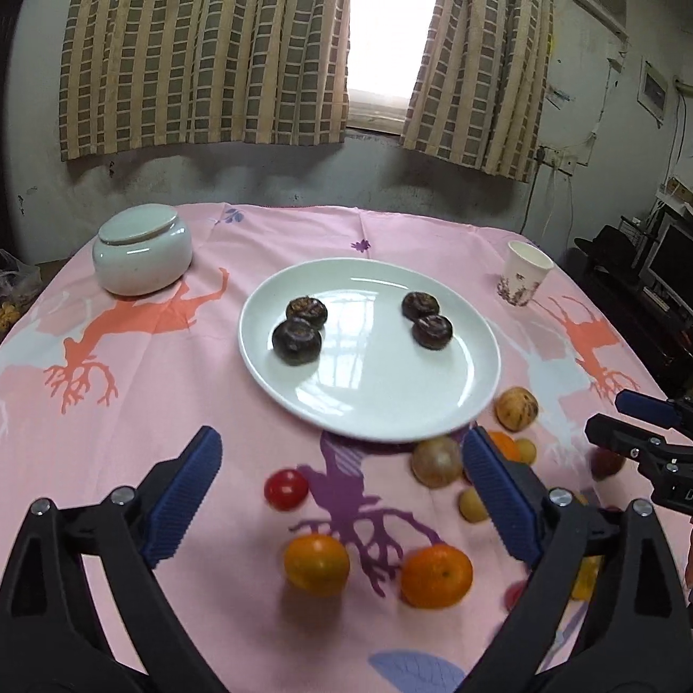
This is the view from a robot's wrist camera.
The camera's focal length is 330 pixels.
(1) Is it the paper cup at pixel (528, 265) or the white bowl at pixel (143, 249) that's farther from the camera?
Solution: The paper cup is farther.
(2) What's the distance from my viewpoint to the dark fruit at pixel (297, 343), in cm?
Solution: Somewhere near 28.3 centimetres.
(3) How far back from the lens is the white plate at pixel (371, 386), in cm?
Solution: Depth: 28.9 centimetres.
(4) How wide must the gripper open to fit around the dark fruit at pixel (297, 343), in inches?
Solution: Best guess: 1.8 inches.
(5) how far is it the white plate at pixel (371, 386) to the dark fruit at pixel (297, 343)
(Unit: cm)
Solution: About 7.6 centimetres, straight-line.
